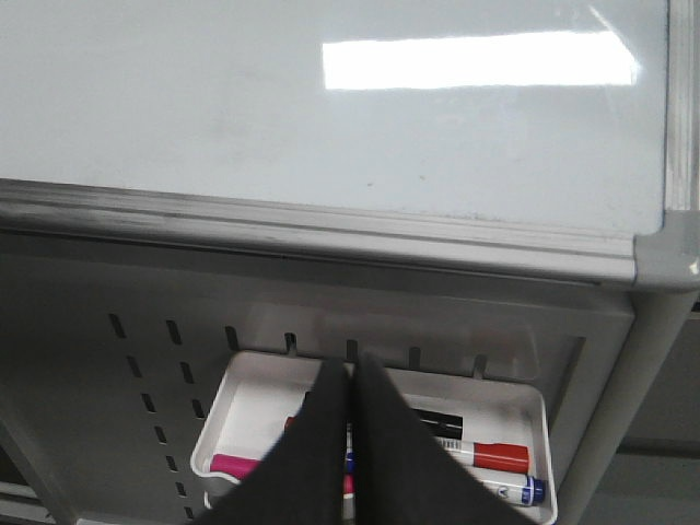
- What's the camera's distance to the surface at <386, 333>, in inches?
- It's about 13.2 inches away.
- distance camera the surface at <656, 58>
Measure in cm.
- The surface at <656, 58> sits about 22.4 centimetres away.
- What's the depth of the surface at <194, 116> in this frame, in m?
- The camera is 0.241 metres from the surface at <194, 116>.
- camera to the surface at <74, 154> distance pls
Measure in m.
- 0.244 metres or so.
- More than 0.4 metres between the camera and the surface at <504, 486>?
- no
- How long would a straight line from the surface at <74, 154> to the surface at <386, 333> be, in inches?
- Best guess: 7.7 inches.
